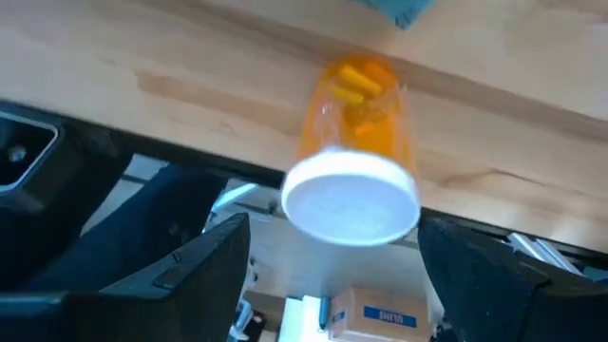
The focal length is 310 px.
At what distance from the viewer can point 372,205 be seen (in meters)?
0.10

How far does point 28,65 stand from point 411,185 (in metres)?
0.20

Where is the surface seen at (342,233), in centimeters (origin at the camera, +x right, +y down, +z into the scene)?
(1.2, 2.3, 11.3)

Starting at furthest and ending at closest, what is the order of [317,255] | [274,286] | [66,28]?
[274,286] → [317,255] → [66,28]

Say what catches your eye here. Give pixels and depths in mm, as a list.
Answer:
- white cap (351,199): 97 mm

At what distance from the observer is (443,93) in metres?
0.14

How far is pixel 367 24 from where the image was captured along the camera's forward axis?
0.12 metres

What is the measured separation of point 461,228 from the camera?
0.296ft

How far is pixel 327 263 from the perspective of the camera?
2594 millimetres

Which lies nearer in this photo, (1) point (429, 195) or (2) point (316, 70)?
(2) point (316, 70)

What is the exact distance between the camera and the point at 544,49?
0.385ft

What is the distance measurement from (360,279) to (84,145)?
9.315ft

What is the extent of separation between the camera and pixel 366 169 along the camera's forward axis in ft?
0.29

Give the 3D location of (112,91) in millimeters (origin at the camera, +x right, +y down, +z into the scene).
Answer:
(-107, -43, 167)

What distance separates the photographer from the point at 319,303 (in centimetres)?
307.2

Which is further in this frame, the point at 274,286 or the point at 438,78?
the point at 274,286

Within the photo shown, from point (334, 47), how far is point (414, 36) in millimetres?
32
